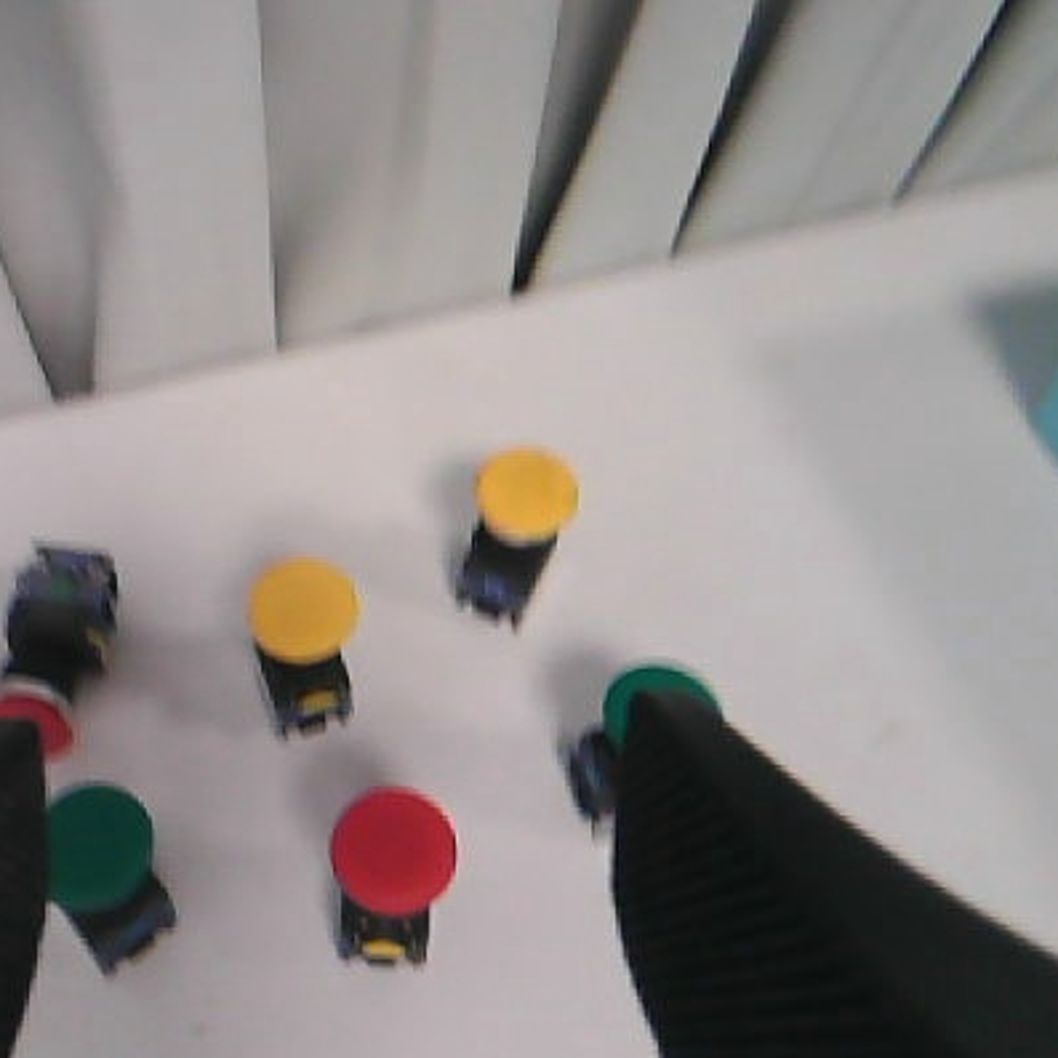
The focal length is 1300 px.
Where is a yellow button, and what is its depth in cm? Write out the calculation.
Location: (302, 608)
Edge pixels: (249, 610), (358, 610)
Span in pixels = 358 - 249 = 109 px
Real span ~ 3.7 cm
Depth = focal length * real span / span in pixels = 1300 * 3.7 / 109 = 44.1 cm
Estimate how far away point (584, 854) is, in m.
0.476
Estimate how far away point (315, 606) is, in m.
0.447
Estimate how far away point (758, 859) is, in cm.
8.8
